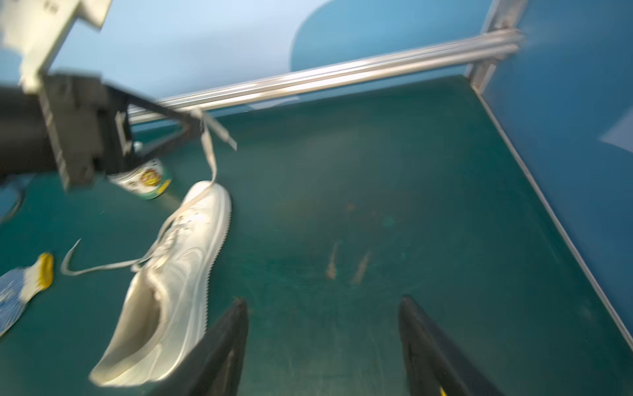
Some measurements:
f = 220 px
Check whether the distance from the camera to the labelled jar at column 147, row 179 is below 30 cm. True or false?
false
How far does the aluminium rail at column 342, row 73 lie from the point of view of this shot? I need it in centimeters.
approximately 46.6 cm
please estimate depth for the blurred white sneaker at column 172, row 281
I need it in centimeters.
approximately 28.8 cm
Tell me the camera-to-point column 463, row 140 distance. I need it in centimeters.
approximately 42.5 cm
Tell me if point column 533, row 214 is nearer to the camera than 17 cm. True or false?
false
